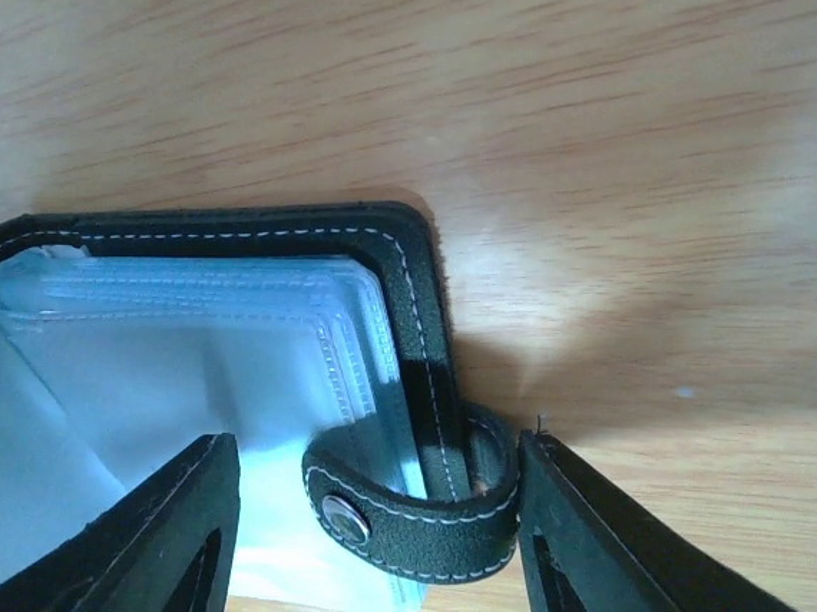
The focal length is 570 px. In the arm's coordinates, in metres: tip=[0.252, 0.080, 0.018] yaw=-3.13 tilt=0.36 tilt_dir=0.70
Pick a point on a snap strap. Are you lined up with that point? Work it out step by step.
Snap strap: pixel (412, 510)
Going straight down, the gripper lands at: (376, 463)
Offset right in the image ≈ 0.008 m
Offset up in the image ≈ 0.006 m, ignoring height (the point only appears below the landing spot because of the viewpoint)
Image right, in the arm's axes = (cos(yaw), sin(yaw)) = (cos(-3.13), sin(-3.13)) = (-1.000, -0.012)
Image up, in the arm's axes = (-sin(yaw), cos(yaw)) = (0.012, -1.000)
Move = offset right × image right + offset up × image up = 0.008 × (-1.000, -0.012) + 0.006 × (0.012, -1.000) = (-0.008, -0.006) m
New position = tip + move = (0.252, 0.080) + (-0.008, -0.006) = (0.244, 0.074) m
Length of the move = √((-0.008)² + (-0.006)²) = 0.010 m
Lined up (within 0.02 m)? 0.010 < 0.02, so yes
